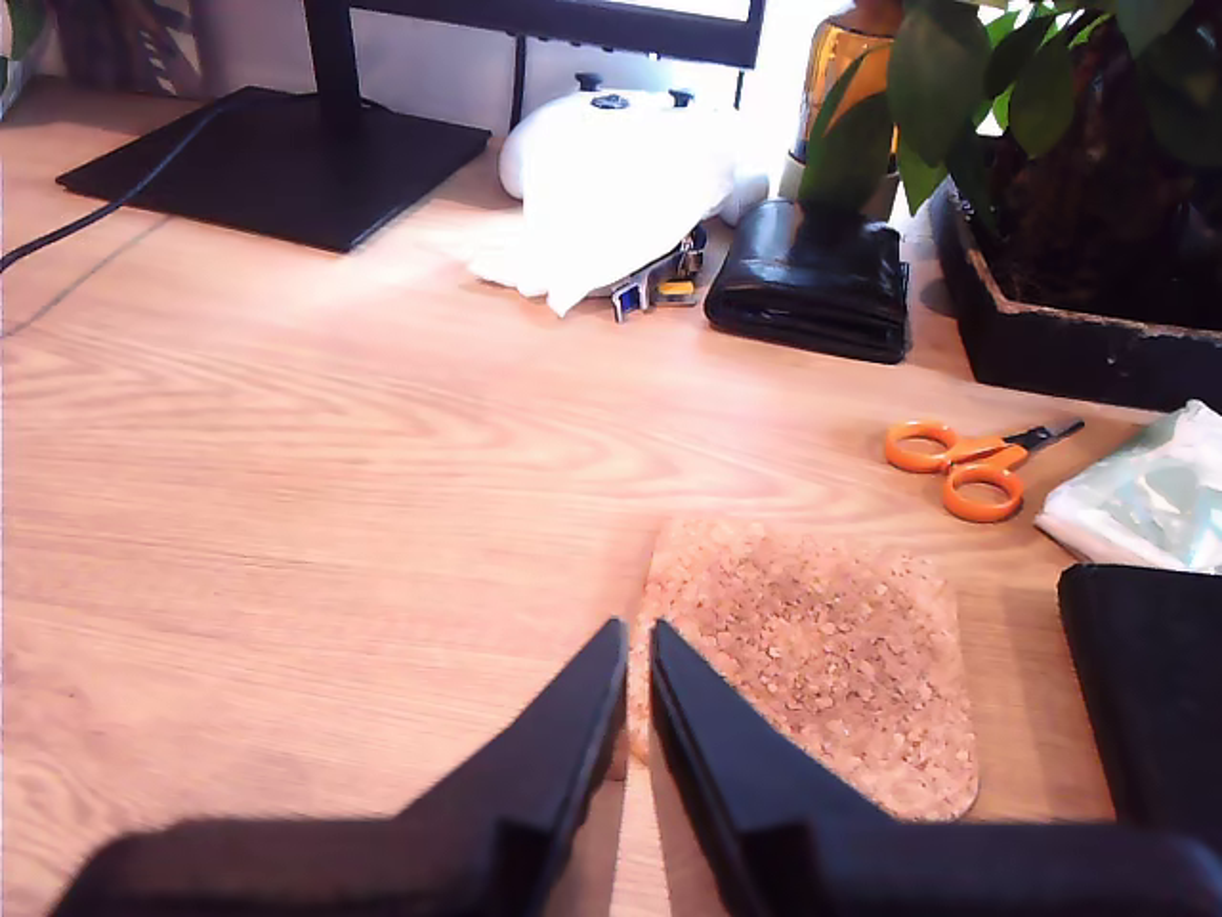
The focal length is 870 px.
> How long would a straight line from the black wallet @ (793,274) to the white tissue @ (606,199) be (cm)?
9.9 cm
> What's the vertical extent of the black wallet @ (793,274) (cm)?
3.0 cm
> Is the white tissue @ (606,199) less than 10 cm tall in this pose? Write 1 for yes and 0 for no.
1
